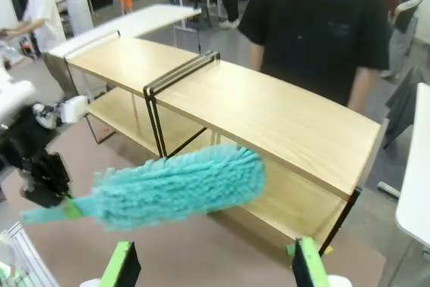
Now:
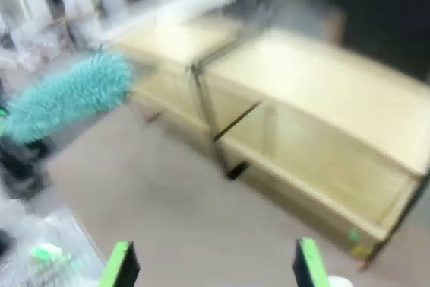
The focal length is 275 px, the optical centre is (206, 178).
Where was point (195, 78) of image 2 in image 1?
[147, 105]
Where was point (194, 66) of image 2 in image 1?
[146, 93]
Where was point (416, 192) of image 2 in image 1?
[348, 211]
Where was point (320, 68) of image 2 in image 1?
[263, 99]
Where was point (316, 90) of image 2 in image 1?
[257, 120]
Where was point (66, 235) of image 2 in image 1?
[18, 253]
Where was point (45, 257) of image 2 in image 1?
[0, 274]
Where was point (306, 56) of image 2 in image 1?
[251, 87]
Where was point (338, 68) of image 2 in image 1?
[280, 99]
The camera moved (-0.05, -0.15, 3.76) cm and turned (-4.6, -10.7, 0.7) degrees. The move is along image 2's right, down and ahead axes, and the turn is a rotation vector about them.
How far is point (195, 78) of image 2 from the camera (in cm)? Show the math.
In image 1: (147, 105)
Lens distortion: small
Without the rotation = (147, 105) rotated by (4.6, 10.7, -0.7) degrees = (197, 83)
Shift in y = 83 - 78 = 5 px, too small to triangulate
Depth: about 48.7 cm
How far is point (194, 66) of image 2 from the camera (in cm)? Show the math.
In image 1: (146, 93)
Lens distortion: too large to triangulate
Depth: about 46.5 cm
